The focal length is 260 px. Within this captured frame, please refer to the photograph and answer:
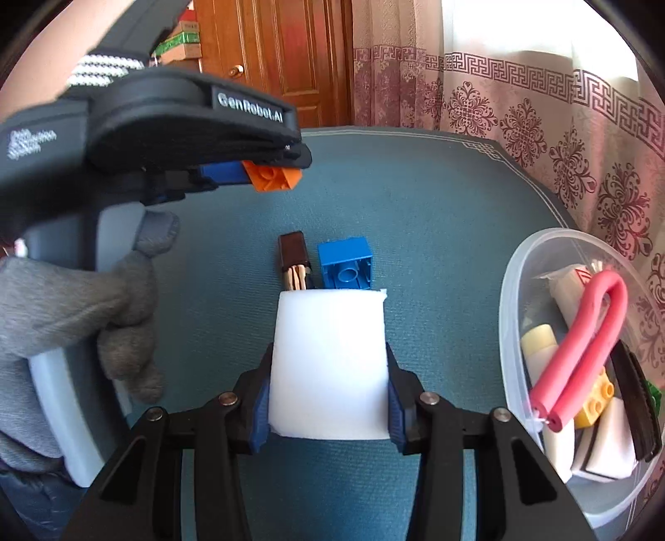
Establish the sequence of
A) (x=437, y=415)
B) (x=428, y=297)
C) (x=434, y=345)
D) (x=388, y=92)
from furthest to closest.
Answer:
(x=388, y=92) → (x=428, y=297) → (x=434, y=345) → (x=437, y=415)

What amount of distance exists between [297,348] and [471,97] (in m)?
0.586

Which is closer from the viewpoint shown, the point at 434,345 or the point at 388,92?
the point at 434,345

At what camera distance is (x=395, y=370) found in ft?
0.307

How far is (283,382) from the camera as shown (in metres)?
0.091

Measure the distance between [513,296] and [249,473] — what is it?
0.170 meters

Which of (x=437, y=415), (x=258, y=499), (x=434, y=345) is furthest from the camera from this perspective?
(x=434, y=345)

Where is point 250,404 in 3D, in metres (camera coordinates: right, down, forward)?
(-0.026, 0.039, 0.075)

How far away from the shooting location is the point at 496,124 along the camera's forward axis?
364 millimetres

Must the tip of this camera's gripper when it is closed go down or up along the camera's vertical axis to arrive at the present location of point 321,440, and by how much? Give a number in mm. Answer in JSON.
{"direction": "down", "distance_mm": 42}

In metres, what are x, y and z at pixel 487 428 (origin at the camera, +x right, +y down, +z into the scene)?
(0.052, 0.047, 0.062)

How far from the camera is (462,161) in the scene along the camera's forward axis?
311mm

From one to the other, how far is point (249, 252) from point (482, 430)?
0.197m

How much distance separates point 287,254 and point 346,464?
0.442ft

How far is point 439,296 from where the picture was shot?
0.161m

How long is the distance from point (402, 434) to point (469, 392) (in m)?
0.078

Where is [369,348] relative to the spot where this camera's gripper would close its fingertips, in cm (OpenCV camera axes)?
(1.5, -1.2, -3.3)

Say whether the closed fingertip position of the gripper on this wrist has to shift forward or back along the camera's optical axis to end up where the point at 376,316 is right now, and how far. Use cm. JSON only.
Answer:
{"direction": "back", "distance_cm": 2.6}

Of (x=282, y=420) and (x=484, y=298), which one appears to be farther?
(x=484, y=298)

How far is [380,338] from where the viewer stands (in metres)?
0.099

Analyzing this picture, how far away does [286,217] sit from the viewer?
0.758ft

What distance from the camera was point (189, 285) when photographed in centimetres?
18.5

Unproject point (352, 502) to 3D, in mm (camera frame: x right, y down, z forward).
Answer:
(11, 105, 90)

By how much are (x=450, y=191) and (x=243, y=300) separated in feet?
0.782

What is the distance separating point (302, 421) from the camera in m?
0.083

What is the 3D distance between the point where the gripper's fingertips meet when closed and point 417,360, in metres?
0.050

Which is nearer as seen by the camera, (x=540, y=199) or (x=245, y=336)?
(x=245, y=336)
